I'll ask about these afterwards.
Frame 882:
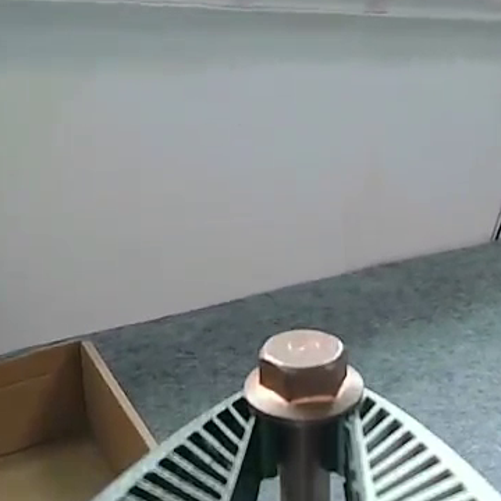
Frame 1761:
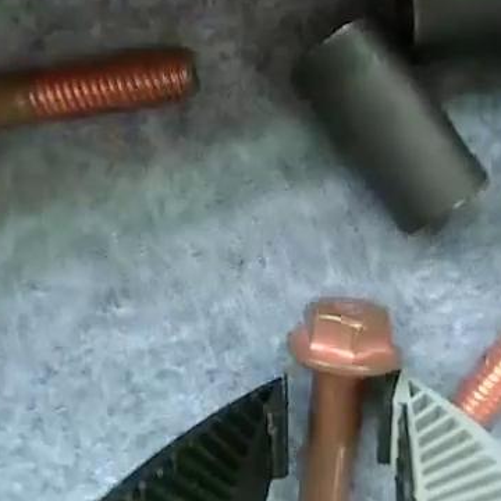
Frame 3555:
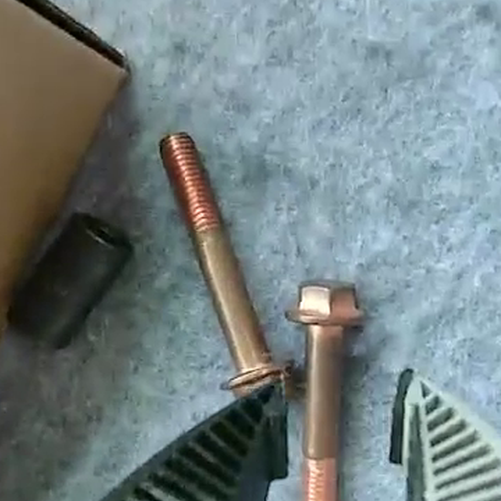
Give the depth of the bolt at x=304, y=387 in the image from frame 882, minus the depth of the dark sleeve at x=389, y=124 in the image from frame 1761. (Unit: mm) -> 20 millimeters
